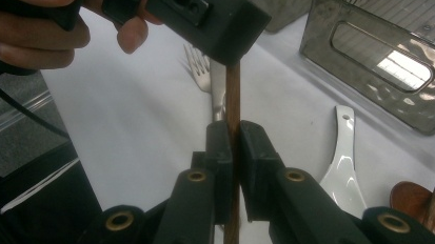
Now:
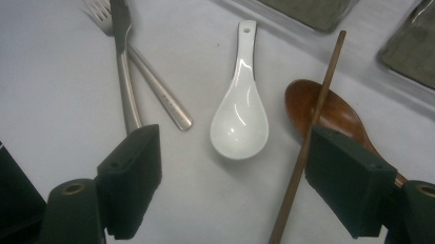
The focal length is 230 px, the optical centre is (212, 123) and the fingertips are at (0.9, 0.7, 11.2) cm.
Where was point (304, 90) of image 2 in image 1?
[410, 194]
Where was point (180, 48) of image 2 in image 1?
[273, 119]
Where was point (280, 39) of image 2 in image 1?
[376, 130]
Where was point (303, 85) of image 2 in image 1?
[410, 189]
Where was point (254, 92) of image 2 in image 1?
[354, 183]
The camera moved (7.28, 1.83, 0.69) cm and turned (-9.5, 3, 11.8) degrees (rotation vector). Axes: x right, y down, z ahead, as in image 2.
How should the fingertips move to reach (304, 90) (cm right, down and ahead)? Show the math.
Same point in image 1: (410, 194)
Lens distortion: small
With the camera's turn undone = (410, 194) rotated by (9.5, -3, -11.8) degrees = (392, 115)
Shift in x = 392 - 304 = 88 px
Pixels from centre = 392 - 212 = 180 px
Depth = (focal length * move right - pixels from centre * move ahead) / shift = (230 * 7.28 - 180 * 0.69) / 88 = (1674.4 - 124.2) / 88 = 1550.2 / 88 = 17.6 cm
Right of the camera = (x - centre x) * depth / focal length = (304 - 212) * 17.6 / 230 = 7.0 cm
Down from the camera = (y - centre y) * depth / focal length = (90 - 123) * 17.6 / 230 = -2.5 cm
Offset = (right, down, depth) - fingertips = (7.0, -2.5, 17.6) - (0.9, 0.7, 11.2) = (6.1, -3.2, 6.4) cm
Between the fingers? no
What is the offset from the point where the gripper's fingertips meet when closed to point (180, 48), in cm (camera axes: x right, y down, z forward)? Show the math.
Same point in image 1: (273, 119)
Lens distortion: small
With the camera's turn undone = (273, 119) rotated by (9.5, -3, -11.8) degrees = (255, 70)
Shift in x = 255 - 180 = 75 px
Pixels from centre = 255 - 212 = 43 px
Depth = (focal length * move right - pixels from centre * move ahead) / shift = (230 * 7.28 - 43 * 0.69) / 75 = (1674.4 - 29.67) / 75 = 1644.73 / 75 = 21.9 cm
Right of the camera = (x - centre x) * depth / focal length = (180 - 212) * 21.9 / 230 = -3.0 cm
Down from the camera = (y - centre y) * depth / focal length = (48 - 123) * 21.9 / 230 = -7.1 cm
Offset = (right, down, depth) - fingertips = (-3.0, -7.1, 21.9) - (0.9, 0.7, 11.2) = (-3.9, -7.8, 10.7) cm
Between the fingers? no
